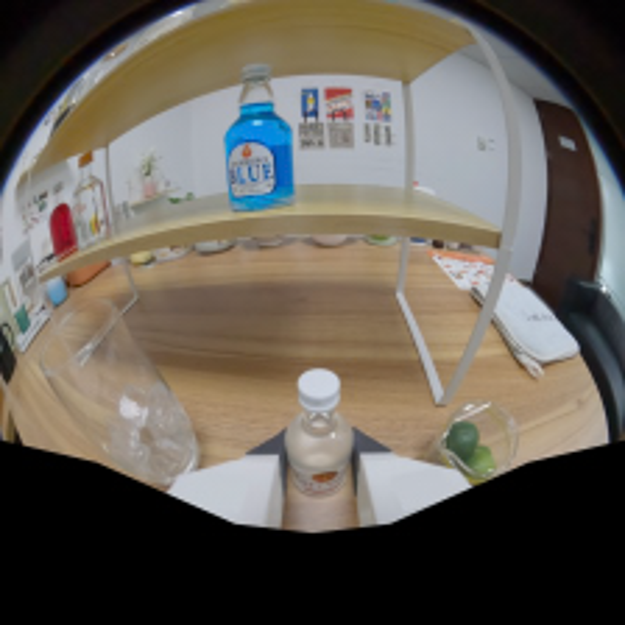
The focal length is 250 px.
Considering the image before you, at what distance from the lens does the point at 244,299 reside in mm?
358

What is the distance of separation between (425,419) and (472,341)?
0.274ft

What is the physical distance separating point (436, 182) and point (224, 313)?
1995 mm

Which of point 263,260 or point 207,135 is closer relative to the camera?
point 263,260

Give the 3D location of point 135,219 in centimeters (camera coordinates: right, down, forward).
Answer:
(-23.7, -12.8, 24.2)

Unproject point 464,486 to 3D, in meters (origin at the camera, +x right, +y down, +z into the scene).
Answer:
(0.053, 0.060, 0.055)

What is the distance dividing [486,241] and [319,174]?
1850mm

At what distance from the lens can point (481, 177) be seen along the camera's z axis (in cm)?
146.1

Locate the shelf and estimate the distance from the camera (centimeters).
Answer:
[322,216], 10.8 centimeters

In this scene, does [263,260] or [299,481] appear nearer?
[299,481]

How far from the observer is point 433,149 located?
55.63 inches

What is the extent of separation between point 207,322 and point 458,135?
87.99 inches

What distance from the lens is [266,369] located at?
0.240 m

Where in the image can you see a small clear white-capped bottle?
[319, 445]

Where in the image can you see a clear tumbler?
(118,397)

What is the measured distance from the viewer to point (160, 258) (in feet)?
1.751

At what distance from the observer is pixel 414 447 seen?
16.1cm

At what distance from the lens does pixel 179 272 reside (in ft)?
1.554

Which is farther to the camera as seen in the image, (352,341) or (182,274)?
(182,274)

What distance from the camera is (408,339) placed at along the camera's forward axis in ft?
0.886

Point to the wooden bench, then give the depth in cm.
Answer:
(294, 336), 28.3 cm
